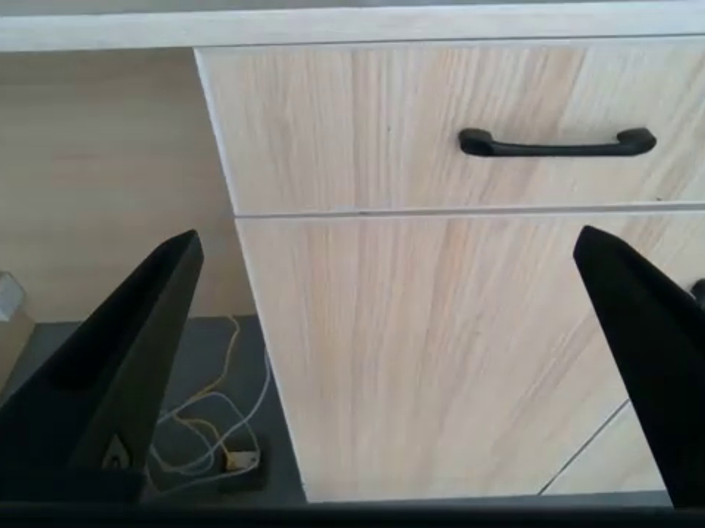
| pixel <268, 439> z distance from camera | 1075 millimetres |
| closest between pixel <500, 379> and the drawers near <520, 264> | The drawers near <520, 264> |
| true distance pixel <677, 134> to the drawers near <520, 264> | 168 millimetres |
